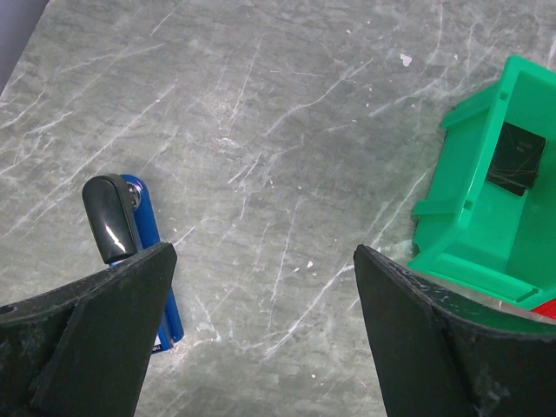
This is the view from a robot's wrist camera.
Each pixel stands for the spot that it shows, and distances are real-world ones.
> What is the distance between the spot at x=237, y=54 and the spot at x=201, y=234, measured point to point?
About 17.1 centimetres, straight-line.
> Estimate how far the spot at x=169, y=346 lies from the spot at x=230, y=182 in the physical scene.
It comes to 14.8 centimetres.
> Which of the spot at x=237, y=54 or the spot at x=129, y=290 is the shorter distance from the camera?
Going with the spot at x=129, y=290.
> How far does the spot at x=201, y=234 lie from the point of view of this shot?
About 30.7 centimetres from the camera.
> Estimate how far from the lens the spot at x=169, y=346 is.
Somewhere near 27.3 centimetres.
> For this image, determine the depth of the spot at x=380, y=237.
32.4 centimetres or so.
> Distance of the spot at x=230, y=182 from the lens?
Close to 31.2 centimetres.
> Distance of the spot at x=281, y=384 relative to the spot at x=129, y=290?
The distance is about 24.6 centimetres.
